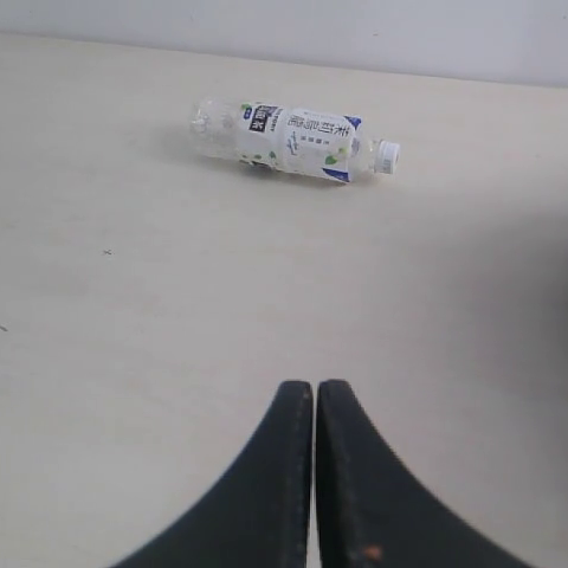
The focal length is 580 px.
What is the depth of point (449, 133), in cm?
64.5
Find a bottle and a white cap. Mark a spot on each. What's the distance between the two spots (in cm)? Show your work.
Bottle: at (294, 141), depth ≈ 55.8 cm
White cap: at (388, 150), depth ≈ 55.4 cm
Gap in the image plane ≈ 9.1 cm
Depth gap = 55.8 - 55.4 = 0.4 cm
Total distance = √(gap in the image plane² + depth gap²) = √(9.1² + 0.4²) = 9.1 cm
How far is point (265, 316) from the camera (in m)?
0.472
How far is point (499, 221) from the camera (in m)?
0.541
